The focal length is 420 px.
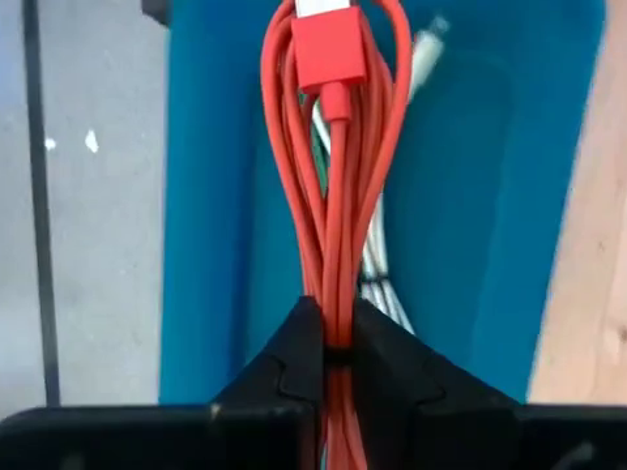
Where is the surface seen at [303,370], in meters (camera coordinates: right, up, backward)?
(-0.002, -0.022, -0.068)

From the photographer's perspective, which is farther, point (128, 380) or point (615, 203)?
point (128, 380)

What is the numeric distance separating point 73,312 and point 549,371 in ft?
4.871

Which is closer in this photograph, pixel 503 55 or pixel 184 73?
pixel 184 73

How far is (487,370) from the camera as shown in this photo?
0.186m

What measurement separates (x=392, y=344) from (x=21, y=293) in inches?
66.74

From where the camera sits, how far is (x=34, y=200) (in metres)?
1.331

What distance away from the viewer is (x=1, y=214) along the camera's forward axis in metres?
1.386

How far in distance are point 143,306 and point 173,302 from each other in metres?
1.218

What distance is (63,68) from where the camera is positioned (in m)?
1.226

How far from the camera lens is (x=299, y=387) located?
62 millimetres

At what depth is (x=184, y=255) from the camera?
0.157m

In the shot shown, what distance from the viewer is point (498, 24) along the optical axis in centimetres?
16.7

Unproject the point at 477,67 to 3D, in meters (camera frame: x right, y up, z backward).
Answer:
(0.065, 0.067, -0.172)

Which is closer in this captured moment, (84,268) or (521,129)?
(521,129)

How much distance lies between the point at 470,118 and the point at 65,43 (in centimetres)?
140.9

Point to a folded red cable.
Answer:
[331,156]

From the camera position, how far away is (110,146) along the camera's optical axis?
121.5 cm
